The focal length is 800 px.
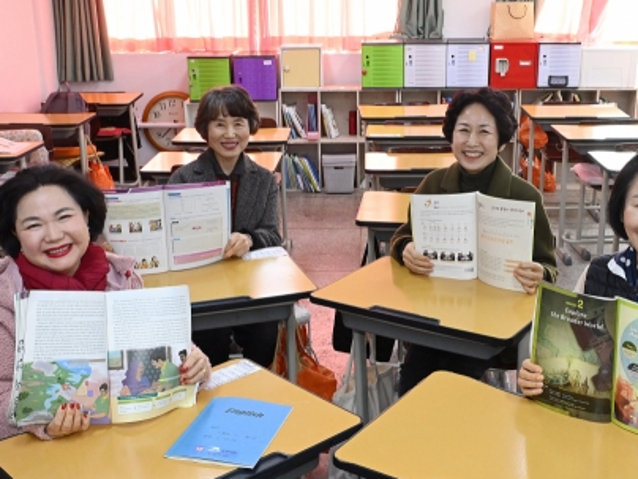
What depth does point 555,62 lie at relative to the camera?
7.27 meters

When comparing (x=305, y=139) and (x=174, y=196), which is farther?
(x=305, y=139)

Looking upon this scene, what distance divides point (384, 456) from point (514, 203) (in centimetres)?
109

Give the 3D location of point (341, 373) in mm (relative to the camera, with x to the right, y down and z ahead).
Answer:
(110, 637, 3800)

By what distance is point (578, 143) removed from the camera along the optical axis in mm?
5309

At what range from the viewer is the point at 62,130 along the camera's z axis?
6252mm

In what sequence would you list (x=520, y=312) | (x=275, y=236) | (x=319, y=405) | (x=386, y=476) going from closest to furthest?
(x=386, y=476) < (x=319, y=405) < (x=520, y=312) < (x=275, y=236)

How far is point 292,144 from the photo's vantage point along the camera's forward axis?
25.5ft

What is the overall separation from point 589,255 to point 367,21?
3.44m

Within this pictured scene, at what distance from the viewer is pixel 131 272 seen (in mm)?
2166

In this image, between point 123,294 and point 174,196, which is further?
point 174,196

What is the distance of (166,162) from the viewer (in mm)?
4975

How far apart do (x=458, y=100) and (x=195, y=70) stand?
15.7ft

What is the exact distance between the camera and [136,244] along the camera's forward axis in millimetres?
2762

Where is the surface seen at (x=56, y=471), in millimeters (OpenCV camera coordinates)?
(-534, 472, 1650)

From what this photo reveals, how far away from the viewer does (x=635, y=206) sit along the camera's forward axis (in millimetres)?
1905

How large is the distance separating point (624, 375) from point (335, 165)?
576cm

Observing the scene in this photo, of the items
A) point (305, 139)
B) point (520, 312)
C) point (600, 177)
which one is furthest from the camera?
point (305, 139)

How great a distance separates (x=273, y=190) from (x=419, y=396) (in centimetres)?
163

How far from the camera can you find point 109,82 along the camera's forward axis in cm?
786

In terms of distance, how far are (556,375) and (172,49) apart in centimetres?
671

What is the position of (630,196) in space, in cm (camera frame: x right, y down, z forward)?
(76, -10, 192)

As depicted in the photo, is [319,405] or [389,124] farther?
[389,124]
